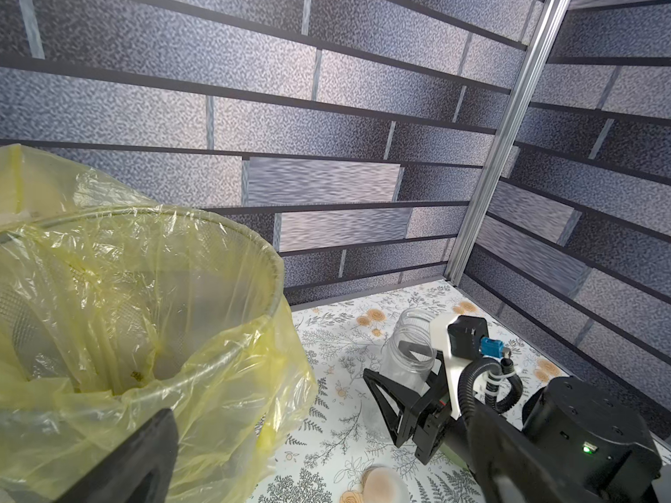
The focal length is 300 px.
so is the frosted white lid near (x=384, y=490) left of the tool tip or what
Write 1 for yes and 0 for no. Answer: 0
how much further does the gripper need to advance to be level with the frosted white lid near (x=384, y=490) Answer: 0.144 metres
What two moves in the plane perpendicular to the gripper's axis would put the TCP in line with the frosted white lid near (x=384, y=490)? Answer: 0.081 metres to the right, 0.333 metres down
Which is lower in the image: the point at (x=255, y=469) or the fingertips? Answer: the point at (x=255, y=469)
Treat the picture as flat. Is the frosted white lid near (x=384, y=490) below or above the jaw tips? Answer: below
